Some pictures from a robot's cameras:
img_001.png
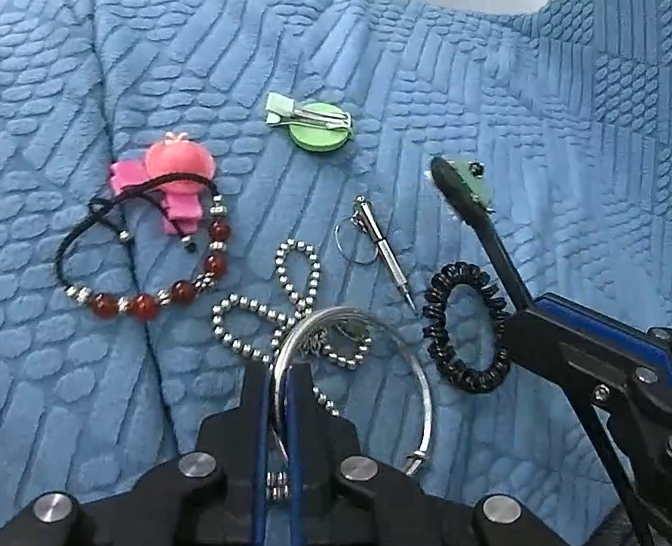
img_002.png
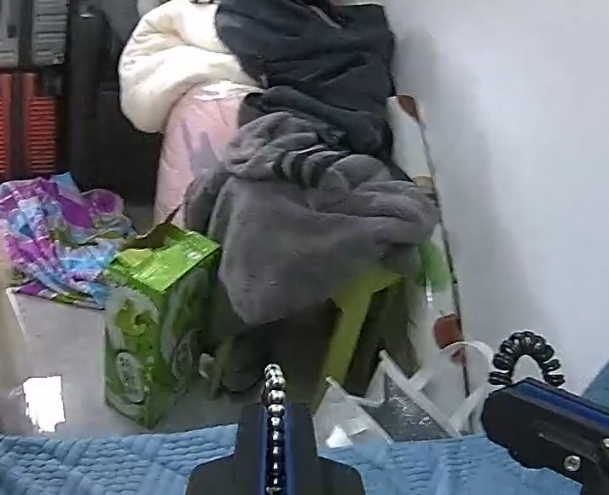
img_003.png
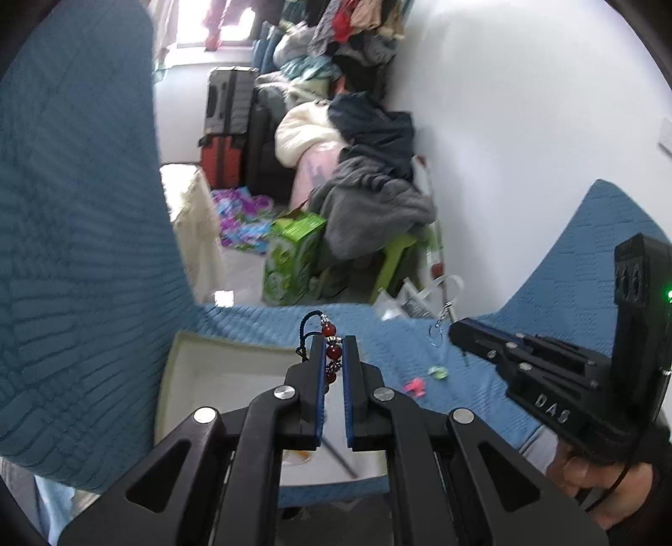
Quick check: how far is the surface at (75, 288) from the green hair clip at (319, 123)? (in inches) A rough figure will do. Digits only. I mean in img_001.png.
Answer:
4
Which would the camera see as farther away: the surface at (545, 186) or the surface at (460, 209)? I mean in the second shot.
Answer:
surface at (460, 209)
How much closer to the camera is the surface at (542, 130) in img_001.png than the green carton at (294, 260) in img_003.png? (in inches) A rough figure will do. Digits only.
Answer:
20
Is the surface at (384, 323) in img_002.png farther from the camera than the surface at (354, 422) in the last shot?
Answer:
yes
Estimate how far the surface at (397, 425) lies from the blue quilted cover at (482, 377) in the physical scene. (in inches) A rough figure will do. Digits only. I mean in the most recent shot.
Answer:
21
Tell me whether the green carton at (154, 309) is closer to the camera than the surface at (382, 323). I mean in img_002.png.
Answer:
yes
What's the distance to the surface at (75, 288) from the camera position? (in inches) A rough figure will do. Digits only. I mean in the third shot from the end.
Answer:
5
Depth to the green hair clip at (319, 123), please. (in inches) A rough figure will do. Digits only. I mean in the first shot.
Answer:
7
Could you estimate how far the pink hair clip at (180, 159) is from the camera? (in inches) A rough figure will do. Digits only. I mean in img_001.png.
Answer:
6
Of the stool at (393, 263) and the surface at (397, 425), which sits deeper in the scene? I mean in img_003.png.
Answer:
stool at (393, 263)
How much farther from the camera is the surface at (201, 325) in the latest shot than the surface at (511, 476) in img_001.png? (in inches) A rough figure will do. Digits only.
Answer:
9
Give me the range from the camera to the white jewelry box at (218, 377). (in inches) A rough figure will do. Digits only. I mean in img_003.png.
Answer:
13
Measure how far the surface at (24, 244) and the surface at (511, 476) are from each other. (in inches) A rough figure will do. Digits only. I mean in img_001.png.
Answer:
8
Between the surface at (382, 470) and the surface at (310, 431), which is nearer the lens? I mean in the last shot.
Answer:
surface at (310, 431)
